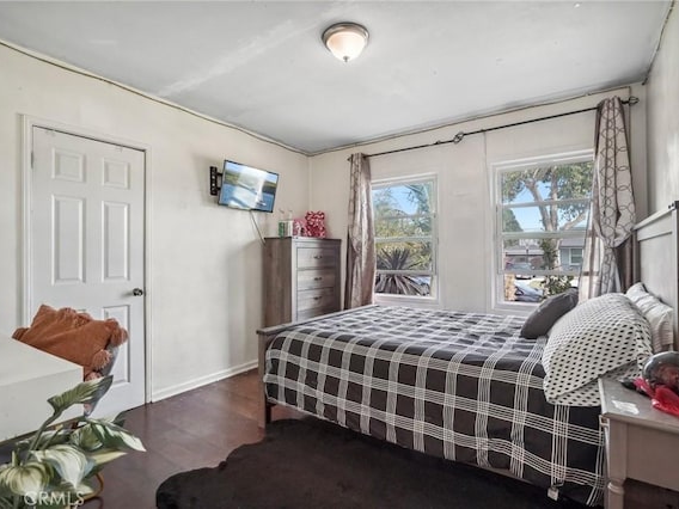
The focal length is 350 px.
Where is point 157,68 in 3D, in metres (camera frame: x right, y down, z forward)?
(-1.32, -1.34, 2.53)

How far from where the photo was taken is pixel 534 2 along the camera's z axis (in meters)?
1.95

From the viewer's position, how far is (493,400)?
172 cm

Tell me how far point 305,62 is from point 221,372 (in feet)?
9.49

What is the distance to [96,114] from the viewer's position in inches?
103

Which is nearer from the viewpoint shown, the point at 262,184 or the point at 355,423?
the point at 355,423

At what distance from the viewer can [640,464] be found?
1062 millimetres

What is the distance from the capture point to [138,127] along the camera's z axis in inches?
114

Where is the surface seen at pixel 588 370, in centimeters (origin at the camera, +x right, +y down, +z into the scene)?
(102, 48, 148)

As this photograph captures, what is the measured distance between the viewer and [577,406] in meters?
1.51

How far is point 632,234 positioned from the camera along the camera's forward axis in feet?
8.92

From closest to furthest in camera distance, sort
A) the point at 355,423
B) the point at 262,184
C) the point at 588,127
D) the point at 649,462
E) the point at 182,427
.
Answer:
the point at 649,462
the point at 355,423
the point at 182,427
the point at 588,127
the point at 262,184

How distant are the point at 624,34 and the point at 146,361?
13.5 ft

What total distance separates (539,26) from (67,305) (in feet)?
11.8

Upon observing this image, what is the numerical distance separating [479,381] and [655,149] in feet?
7.26

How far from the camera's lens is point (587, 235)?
2969 mm

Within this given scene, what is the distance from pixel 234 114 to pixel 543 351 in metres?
3.16

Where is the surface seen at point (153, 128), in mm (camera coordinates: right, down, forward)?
(-1589, -1077, 2995)

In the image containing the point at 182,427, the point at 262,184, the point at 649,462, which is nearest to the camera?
the point at 649,462

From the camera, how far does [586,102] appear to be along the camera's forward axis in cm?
304

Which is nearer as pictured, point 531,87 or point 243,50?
point 243,50

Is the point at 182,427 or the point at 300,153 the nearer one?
the point at 182,427

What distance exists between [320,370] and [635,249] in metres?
2.51
